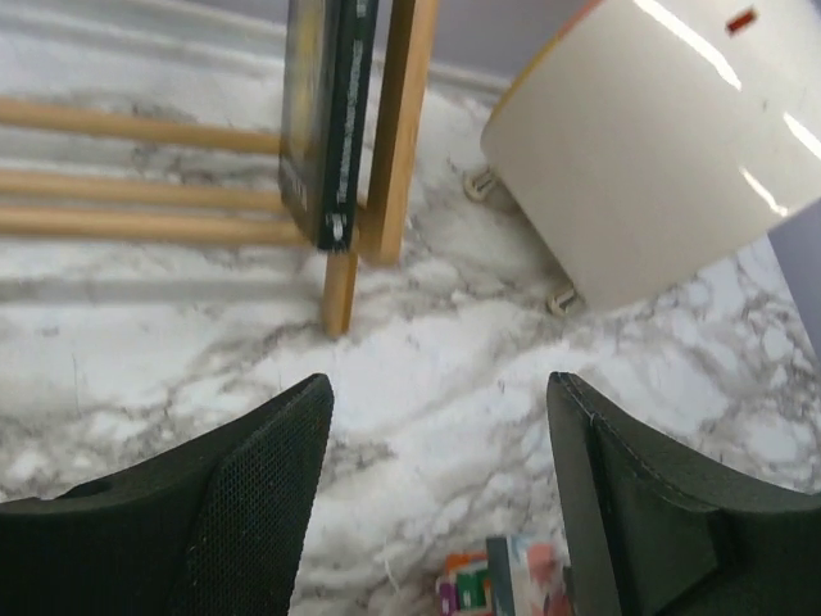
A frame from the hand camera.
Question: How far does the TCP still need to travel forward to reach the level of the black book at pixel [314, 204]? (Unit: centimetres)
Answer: 12

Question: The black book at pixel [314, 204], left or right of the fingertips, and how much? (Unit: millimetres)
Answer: left by 61

